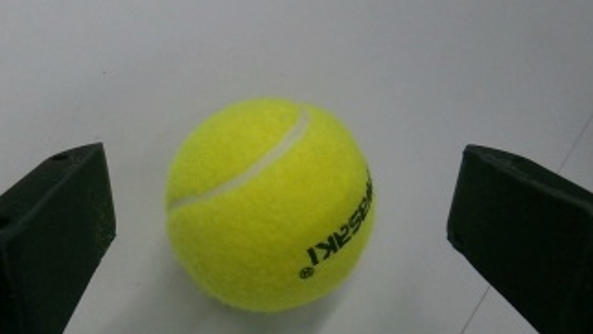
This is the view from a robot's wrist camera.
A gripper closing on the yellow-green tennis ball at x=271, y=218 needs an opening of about 6 centimeters.
